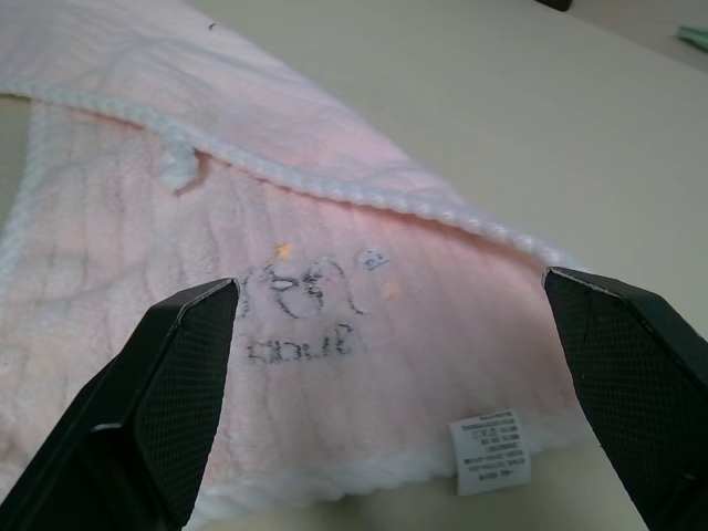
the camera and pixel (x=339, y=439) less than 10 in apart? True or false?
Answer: True.
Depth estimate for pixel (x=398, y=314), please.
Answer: It's 6.5 in away.
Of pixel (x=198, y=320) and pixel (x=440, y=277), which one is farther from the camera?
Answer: Pixel (x=440, y=277) is further.
